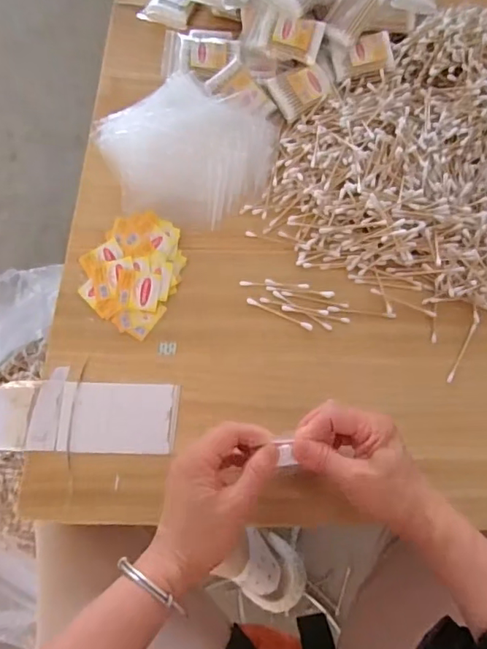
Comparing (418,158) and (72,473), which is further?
(418,158)

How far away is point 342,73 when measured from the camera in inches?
23.26

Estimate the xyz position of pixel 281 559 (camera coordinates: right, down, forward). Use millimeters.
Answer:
(62, 368, 822)

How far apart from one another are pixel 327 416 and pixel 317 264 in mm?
190

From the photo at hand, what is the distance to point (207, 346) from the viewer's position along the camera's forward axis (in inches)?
19.78

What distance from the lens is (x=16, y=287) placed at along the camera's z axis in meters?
0.821

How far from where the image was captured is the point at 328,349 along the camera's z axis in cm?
50.0

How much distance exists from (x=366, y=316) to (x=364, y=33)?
0.344 metres

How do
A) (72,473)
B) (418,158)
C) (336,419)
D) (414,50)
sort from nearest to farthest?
(336,419) < (72,473) < (418,158) < (414,50)

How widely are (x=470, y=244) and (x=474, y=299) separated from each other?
0.185ft

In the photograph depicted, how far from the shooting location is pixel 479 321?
494mm

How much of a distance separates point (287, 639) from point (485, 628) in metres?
0.230

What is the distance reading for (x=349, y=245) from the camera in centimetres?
52.4

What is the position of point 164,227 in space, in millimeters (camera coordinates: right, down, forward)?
(-81, -102, 532)

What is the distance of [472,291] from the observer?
1.633 ft

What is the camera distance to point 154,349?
502mm

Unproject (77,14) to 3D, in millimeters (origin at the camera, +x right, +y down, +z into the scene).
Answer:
(-448, -838, 1364)

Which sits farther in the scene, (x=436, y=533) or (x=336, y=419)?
(x=336, y=419)

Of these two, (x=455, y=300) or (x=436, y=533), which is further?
(x=455, y=300)

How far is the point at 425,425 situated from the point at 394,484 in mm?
131

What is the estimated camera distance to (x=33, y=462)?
0.469 meters

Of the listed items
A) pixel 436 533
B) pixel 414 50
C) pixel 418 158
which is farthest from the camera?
pixel 414 50

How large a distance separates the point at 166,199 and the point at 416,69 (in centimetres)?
33.7
